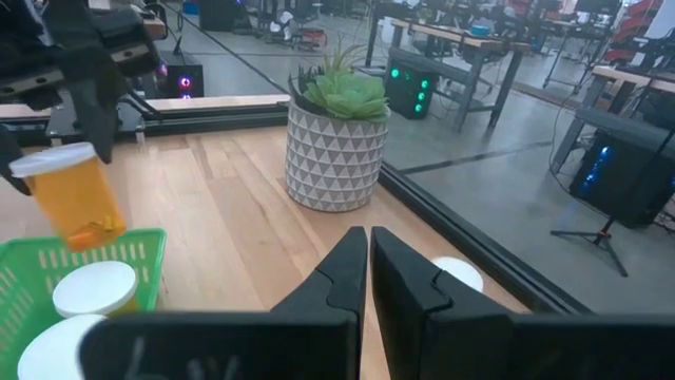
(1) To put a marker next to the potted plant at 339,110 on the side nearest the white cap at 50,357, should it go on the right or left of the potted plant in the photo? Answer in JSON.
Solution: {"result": "left"}
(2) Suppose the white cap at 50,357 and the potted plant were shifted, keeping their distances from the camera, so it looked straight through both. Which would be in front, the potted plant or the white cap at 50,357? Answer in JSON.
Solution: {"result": "the white cap"}
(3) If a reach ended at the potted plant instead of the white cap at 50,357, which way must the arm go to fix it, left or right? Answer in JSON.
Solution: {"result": "left"}
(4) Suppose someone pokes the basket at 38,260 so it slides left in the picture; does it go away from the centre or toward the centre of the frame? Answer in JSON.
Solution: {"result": "away from the centre"}
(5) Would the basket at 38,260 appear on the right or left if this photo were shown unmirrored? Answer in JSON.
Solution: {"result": "left"}
